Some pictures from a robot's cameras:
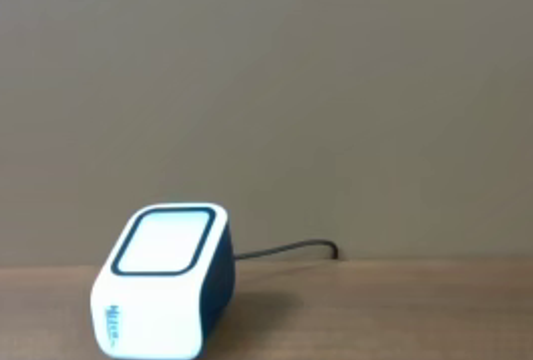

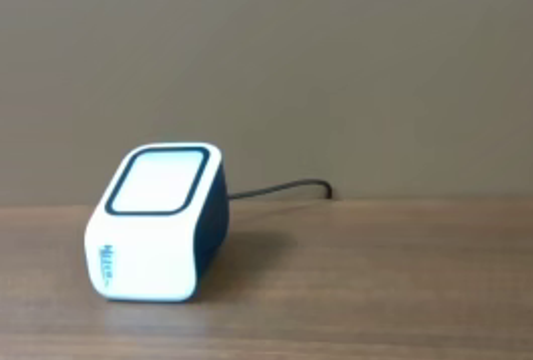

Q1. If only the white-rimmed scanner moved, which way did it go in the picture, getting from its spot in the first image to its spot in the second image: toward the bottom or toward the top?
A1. toward the top

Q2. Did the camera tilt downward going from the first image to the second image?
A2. yes

